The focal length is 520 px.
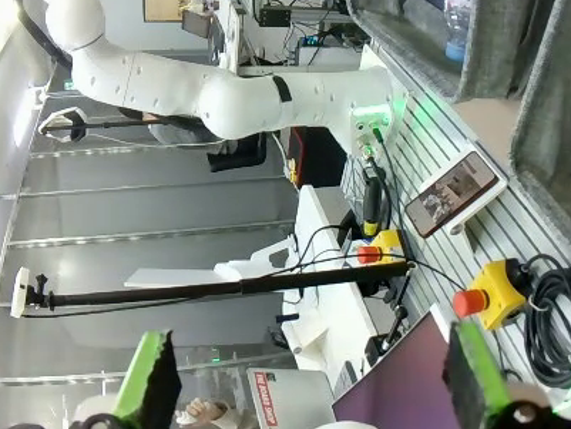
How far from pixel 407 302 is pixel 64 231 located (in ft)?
10.889

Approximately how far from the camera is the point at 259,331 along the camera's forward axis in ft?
11.413

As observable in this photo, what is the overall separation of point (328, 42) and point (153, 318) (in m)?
2.143

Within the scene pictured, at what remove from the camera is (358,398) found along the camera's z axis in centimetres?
98.0

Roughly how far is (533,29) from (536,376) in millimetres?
455

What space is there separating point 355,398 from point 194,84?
2.237ft

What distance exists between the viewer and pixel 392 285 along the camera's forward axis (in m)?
1.071

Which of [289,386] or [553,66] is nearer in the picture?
[553,66]

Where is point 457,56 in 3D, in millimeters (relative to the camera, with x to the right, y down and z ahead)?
(184, -168, 510)

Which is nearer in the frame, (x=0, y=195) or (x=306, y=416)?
(x=306, y=416)

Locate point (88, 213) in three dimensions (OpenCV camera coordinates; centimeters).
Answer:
(-156.7, -0.1, 389.8)

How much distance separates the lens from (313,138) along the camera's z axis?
233.9 centimetres

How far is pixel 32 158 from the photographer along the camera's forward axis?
4206mm

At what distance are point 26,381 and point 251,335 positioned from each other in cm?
152.7

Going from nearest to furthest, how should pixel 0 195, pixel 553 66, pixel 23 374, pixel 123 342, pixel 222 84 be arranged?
pixel 553 66
pixel 222 84
pixel 23 374
pixel 123 342
pixel 0 195

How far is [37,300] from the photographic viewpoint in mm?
661

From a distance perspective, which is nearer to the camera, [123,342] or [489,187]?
[489,187]

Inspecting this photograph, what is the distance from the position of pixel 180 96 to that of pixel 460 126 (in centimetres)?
49.2

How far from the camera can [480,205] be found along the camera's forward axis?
0.716m

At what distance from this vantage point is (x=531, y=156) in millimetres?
377

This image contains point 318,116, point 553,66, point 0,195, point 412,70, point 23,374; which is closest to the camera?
point 553,66

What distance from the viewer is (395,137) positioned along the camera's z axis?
102.5cm

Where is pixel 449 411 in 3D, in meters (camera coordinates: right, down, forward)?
(0.258, 0.316, 0.750)
